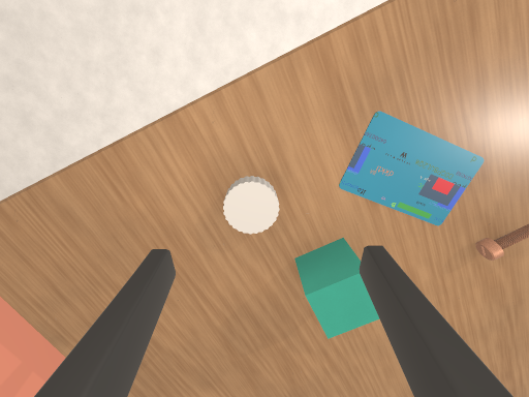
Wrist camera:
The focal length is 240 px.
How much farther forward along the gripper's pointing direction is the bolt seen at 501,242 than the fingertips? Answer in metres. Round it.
Approx. 0.07 m
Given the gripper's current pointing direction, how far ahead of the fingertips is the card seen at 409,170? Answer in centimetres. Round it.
Approx. 8 cm
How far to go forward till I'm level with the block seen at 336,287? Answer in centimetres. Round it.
Approx. 3 cm
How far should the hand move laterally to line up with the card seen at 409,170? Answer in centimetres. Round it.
10 cm to the right
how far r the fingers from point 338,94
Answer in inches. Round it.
Approx. 4 in
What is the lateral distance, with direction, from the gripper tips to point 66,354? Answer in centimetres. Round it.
17 cm to the left
